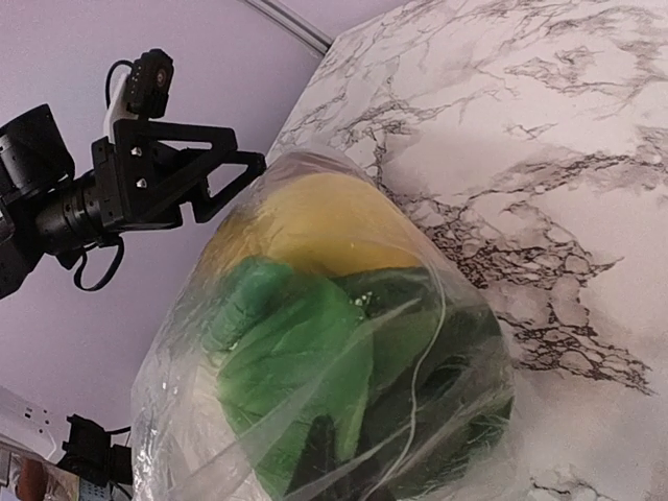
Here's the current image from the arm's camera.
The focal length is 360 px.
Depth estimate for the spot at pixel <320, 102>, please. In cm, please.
46.7 cm
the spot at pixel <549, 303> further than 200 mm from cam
no
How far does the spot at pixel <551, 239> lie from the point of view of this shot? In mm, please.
151 mm
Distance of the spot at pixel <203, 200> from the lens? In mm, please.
297 mm
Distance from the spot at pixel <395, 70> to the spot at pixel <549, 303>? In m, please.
0.290 m
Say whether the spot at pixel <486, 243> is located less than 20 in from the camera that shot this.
yes
